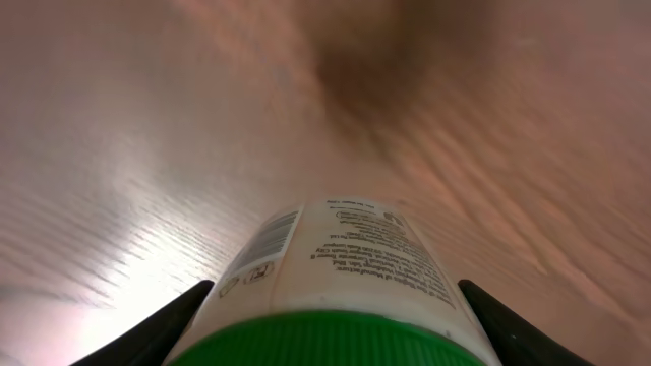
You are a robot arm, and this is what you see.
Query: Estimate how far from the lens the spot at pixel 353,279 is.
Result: 65 mm.
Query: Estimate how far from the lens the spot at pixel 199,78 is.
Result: 195 mm.
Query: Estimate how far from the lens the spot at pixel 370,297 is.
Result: 62 mm.
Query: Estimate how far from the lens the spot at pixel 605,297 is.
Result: 306 mm.
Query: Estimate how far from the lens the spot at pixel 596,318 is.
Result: 311 mm.
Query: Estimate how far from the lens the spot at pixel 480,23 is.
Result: 218 mm.
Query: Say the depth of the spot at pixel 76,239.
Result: 205 mm.
